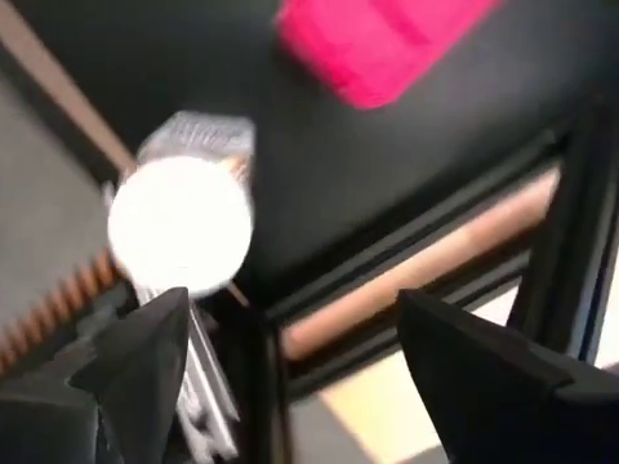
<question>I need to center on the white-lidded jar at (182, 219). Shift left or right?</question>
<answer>left</answer>
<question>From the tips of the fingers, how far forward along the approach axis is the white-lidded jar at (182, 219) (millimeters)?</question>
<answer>around 30 mm</answer>
